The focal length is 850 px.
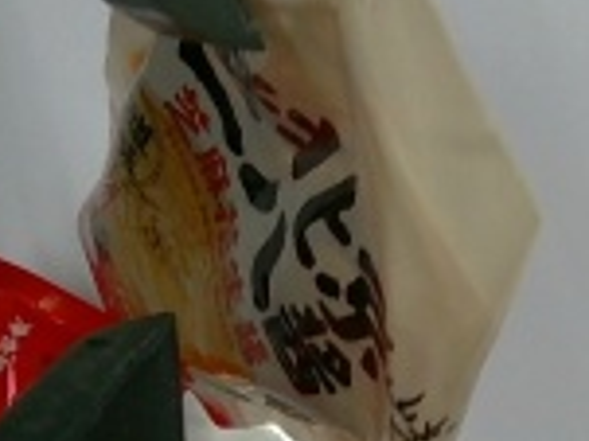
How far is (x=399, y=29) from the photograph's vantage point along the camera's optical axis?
86mm

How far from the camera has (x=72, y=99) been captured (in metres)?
0.292

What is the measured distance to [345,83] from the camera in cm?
9.0

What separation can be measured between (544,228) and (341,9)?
0.235m

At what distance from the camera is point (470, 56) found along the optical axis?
325 millimetres

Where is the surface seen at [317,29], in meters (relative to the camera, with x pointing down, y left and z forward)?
(-0.019, -0.003, 0.089)

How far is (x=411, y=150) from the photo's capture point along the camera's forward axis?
0.291 ft

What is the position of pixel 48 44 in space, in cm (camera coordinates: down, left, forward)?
(-5.7, 8.0, 29.8)

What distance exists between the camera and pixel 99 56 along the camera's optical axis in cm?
29.9

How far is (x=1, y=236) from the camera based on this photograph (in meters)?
0.271

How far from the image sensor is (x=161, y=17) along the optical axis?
0.284 feet

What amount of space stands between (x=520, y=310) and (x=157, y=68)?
0.197m

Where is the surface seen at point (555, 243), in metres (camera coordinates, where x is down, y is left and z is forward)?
(0.008, -0.096, 0.302)

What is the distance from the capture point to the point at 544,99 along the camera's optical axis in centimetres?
32.4
